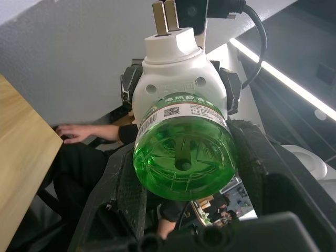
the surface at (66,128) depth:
82.9 centimeters
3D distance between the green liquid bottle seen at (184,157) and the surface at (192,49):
6.1 centimeters
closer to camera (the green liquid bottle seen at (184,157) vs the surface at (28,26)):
The green liquid bottle seen at (184,157)
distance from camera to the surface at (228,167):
8.3 centimeters
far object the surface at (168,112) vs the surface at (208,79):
The surface at (208,79)
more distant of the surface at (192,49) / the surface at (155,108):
The surface at (192,49)
